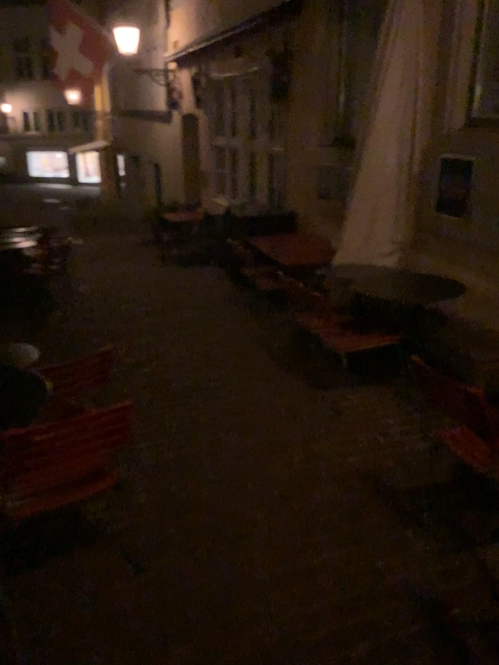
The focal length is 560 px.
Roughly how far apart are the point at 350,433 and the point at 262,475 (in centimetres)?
66

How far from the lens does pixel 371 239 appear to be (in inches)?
175

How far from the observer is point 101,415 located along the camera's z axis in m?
1.91

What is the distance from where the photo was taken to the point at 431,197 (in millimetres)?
4406

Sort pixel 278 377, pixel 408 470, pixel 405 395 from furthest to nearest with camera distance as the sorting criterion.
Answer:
pixel 278 377 → pixel 405 395 → pixel 408 470

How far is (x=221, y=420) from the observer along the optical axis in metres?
3.49

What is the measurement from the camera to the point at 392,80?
4.18m

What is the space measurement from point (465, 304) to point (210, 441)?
6.58 ft

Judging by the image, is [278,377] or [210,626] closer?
[210,626]

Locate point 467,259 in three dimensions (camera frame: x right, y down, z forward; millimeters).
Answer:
(1573, -469, 4020)

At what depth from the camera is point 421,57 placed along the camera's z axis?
4125 mm

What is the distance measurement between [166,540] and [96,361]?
822 mm

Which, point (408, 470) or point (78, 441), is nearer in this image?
point (78, 441)

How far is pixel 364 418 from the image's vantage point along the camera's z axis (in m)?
3.42

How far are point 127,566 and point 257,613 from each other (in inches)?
22.2

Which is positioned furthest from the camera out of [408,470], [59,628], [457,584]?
[408,470]

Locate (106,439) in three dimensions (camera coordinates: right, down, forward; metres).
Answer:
(-0.49, 0.40, 1.95)

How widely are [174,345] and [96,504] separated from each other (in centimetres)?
245

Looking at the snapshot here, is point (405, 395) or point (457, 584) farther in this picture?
point (405, 395)

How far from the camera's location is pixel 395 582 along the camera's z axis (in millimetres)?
2061

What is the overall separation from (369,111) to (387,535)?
3.19 metres

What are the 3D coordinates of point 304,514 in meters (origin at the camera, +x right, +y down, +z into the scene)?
(0.25, 0.85, 2.51)

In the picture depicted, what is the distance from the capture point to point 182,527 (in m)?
2.46
